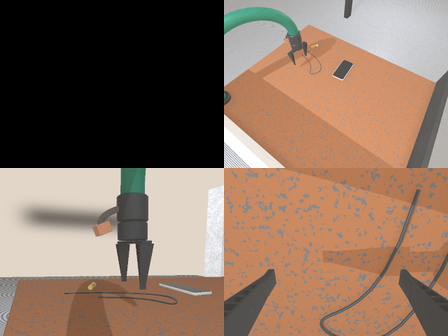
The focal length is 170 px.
[INFO] the spot at (253, 245) z-depth: 0.16 metres
[INFO] the spot at (230, 255) depth estimate: 0.17 metres
[INFO] the spot at (418, 215) observed depth: 0.15 metres
